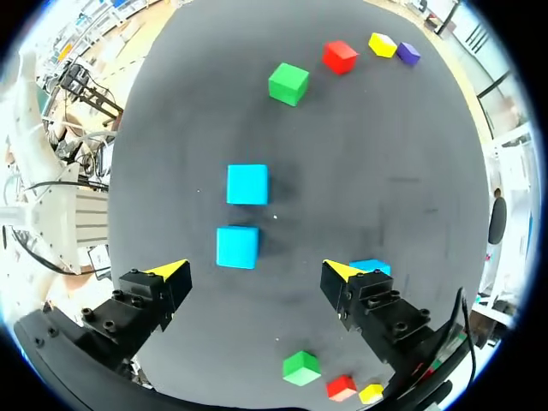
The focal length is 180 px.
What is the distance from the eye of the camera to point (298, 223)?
0.159m

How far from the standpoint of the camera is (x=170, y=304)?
74 millimetres

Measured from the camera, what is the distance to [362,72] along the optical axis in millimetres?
164

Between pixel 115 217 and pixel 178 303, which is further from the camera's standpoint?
pixel 115 217

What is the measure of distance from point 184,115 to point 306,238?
18.5cm

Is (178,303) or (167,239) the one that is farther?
(167,239)

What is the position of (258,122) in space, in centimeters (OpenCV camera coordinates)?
(-0.4, -7.7, 16.9)

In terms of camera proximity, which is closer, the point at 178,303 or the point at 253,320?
the point at 178,303

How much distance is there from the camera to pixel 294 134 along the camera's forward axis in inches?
6.50

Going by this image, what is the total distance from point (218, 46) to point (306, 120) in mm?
177

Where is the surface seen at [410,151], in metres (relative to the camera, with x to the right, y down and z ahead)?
(0.173, -0.057, 0.153)

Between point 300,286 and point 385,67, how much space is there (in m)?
0.311

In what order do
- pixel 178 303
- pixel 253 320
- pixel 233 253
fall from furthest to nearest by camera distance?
pixel 253 320 > pixel 233 253 > pixel 178 303

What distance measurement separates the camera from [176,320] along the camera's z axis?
6.33 inches

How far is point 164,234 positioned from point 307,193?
0.150 m

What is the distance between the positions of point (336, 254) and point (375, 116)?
0.158m

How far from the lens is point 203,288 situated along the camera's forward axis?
161mm

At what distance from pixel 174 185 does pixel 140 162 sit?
0.062m

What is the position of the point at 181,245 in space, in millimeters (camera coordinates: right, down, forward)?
(-82, 46, 166)

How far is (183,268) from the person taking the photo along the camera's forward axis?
9.7cm

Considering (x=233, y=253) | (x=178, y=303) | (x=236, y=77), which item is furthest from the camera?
(x=236, y=77)

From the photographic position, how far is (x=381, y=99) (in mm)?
160

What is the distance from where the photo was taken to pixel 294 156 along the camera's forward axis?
164mm
